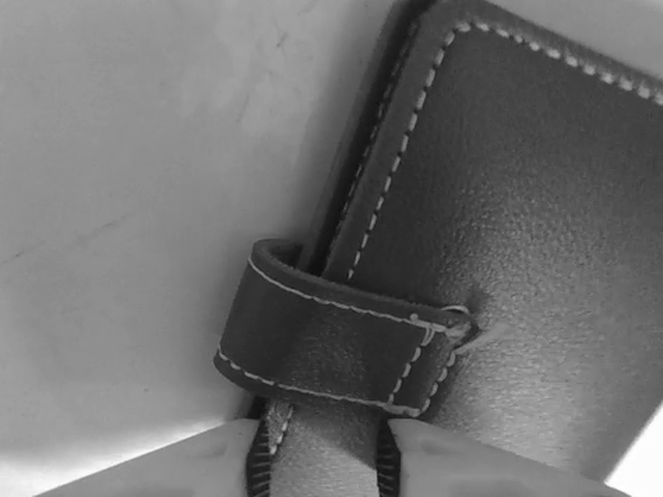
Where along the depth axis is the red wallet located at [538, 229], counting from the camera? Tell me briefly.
8.2 cm, roughly.
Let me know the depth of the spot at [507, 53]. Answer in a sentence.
The camera is 7.1 cm from the spot at [507, 53].
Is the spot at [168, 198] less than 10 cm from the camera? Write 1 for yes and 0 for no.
1
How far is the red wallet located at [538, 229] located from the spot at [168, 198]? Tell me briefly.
Looks like 5.4 cm.
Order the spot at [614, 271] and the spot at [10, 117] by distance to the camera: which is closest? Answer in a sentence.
The spot at [10, 117] is nearer.
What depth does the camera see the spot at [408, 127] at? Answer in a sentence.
The depth is 7.3 cm.
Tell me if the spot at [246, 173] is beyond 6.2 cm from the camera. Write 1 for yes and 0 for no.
1
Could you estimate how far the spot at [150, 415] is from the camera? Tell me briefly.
9.1 cm, roughly.
